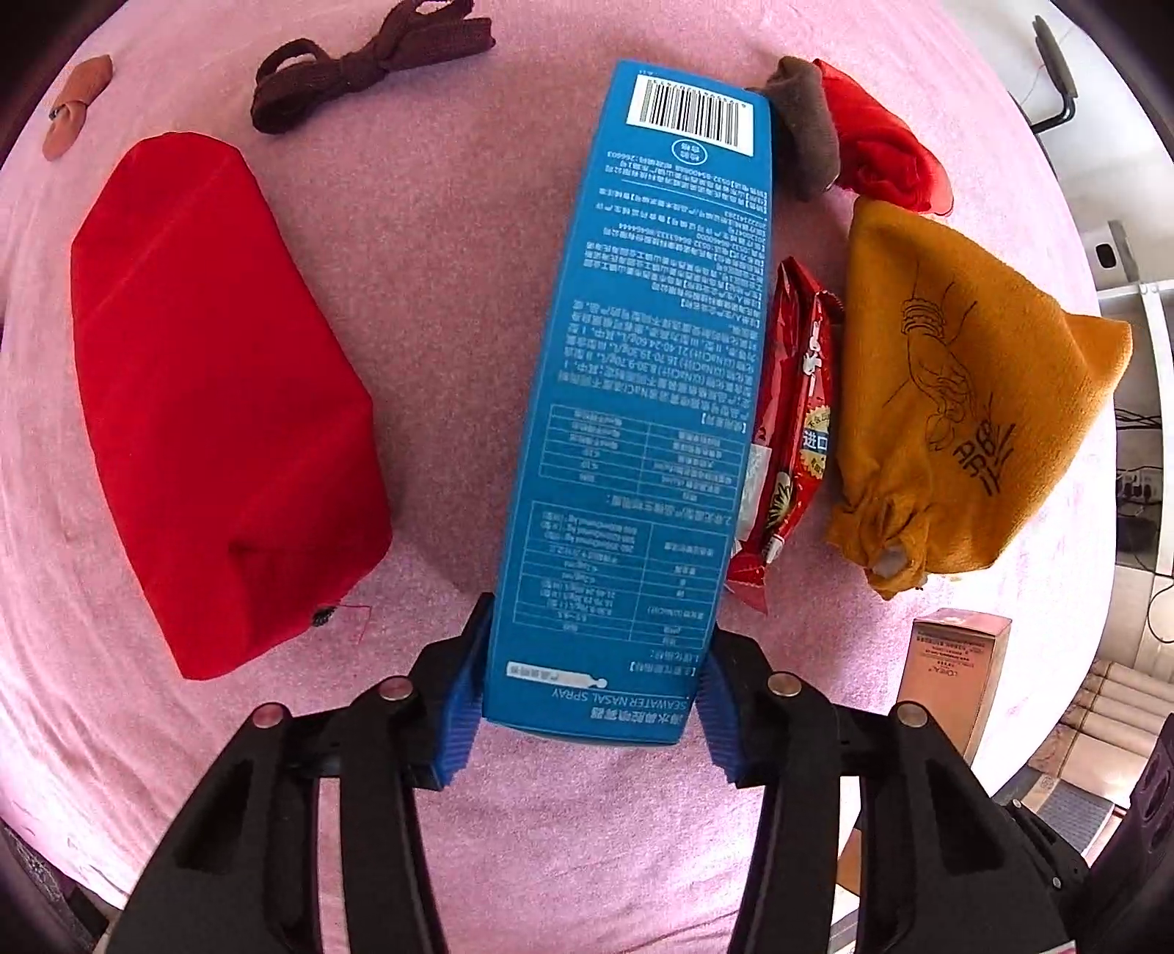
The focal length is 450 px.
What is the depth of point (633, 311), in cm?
8.4
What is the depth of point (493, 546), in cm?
12.5
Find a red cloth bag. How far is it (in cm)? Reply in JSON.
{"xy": [213, 396], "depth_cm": 9.5}
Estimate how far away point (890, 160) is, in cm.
9.9
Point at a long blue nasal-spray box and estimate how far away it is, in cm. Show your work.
Position in the image: (646, 382)
Endpoints: (531, 388), (752, 429)
Apparent size = sqrt((752 - 531)**2 + (429 - 388)**2) = 225 px
True size ~ 4.5 cm
Distance = focal length * true size / apparent size = 450 * 4.5 / 225 = 9.0 cm
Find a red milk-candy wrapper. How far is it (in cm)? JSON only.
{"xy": [793, 439], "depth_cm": 12.2}
